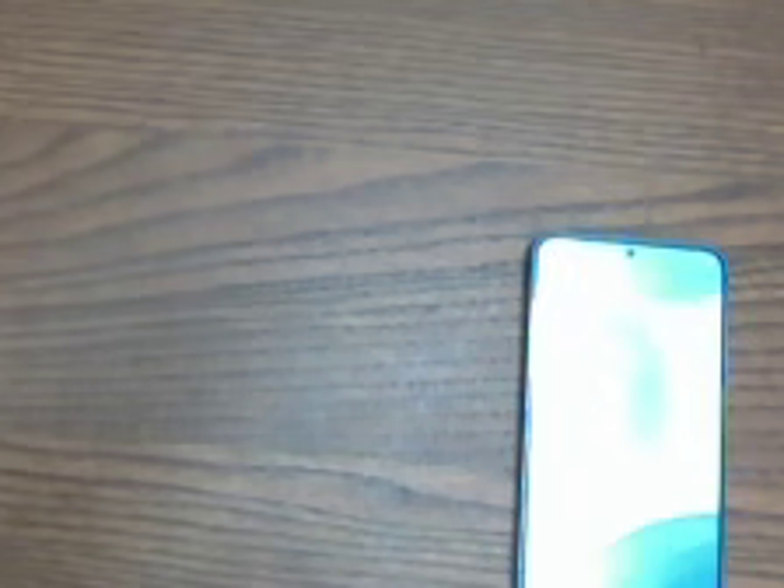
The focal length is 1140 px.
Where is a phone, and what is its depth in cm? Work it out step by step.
Pixel: (621, 495)
Endpoints: (524, 449), (724, 456)
Size in the image = √((724 − 524)² + (456 − 449)²) = 200 px
Actual size ≈ 7.4 cm
Depth = focal length × actual size / size in the image = 1140 × 7.4 / 200 = 42.2 cm
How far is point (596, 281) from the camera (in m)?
0.432
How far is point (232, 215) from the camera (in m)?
0.439
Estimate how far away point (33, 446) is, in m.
0.421
